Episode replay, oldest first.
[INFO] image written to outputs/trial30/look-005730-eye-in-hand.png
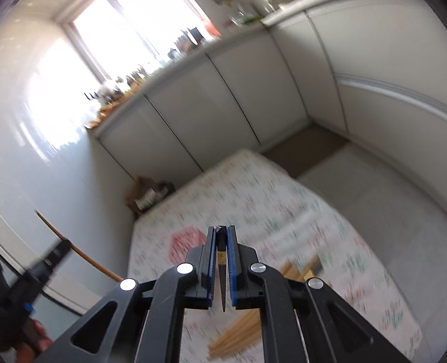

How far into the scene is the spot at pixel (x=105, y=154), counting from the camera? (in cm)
Roughly 92.3 centimetres from the viewpoint.
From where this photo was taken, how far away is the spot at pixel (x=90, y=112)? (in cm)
Somewhere near 94.5 centimetres.
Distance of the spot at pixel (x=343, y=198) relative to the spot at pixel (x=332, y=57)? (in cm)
My estimate is 60.4 centimetres.
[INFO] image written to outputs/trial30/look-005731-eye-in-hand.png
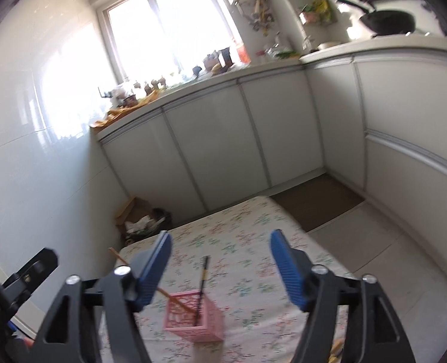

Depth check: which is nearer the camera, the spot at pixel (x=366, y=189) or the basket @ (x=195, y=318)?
Should be the basket @ (x=195, y=318).
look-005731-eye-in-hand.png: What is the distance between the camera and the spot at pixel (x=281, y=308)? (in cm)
Somewhere near 27.2 centimetres.
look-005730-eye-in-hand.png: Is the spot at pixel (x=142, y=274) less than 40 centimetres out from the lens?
No
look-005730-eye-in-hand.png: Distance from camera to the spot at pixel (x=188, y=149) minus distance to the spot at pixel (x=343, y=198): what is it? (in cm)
It's 41.7 centimetres farther away.
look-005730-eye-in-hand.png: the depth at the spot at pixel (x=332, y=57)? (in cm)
Estimated at 53.5 centimetres.
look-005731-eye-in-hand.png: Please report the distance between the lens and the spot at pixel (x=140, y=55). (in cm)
Close to 120.3 centimetres.
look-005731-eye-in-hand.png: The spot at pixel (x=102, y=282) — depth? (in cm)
I'd say 6.1 centimetres.
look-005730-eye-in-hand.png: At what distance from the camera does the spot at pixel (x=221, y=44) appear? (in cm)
I'd estimate 79.6 centimetres.
